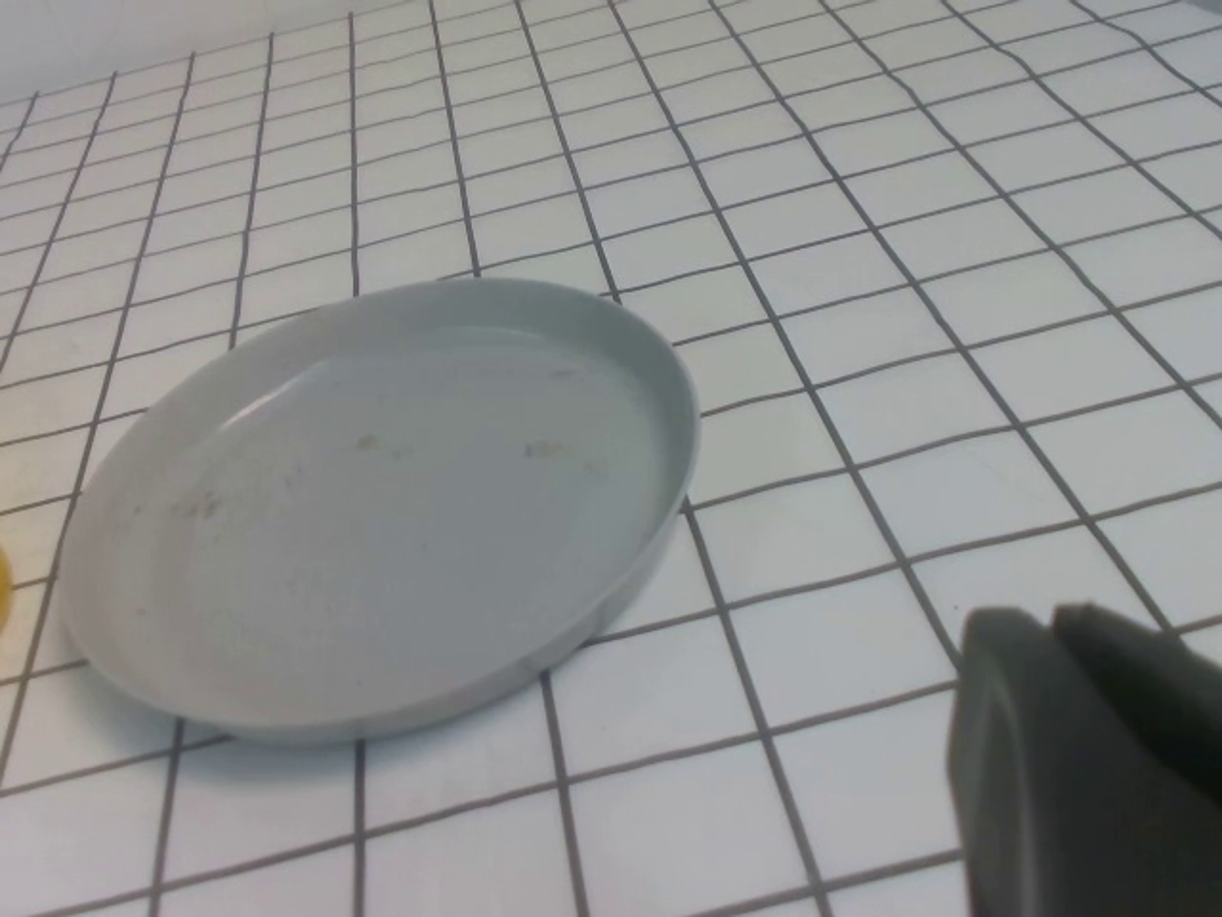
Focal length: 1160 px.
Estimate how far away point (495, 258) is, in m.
0.459
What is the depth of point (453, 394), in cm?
39.1
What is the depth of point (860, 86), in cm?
50.9
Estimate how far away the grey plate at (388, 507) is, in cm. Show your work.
Real size ~ 18.7 cm
Opposite edges: (68, 619), (696, 409)
Size in pixels = sqrt((696 - 68)**2 + (619 - 409)**2) = 662 px
Distance = focal length * real size / size in pixels = 1160 * 18.7 / 662 = 32.8 cm
